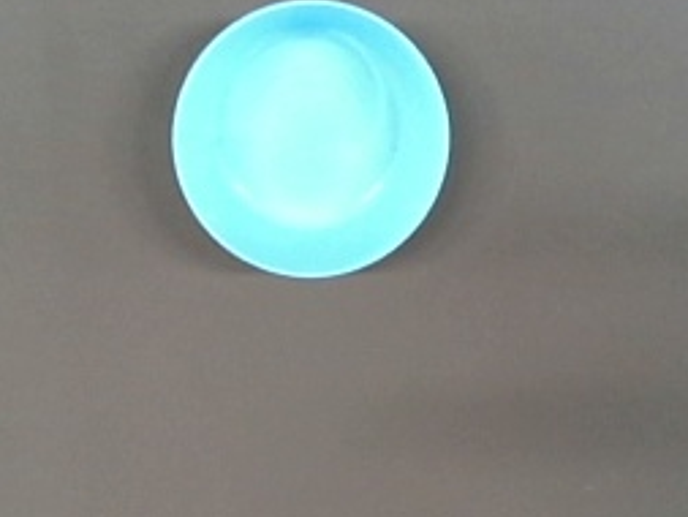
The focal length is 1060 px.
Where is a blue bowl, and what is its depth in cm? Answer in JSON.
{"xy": [314, 142], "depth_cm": 49.8}
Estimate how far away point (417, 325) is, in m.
0.533
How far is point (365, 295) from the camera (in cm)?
52.7
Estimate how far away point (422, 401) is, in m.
0.546
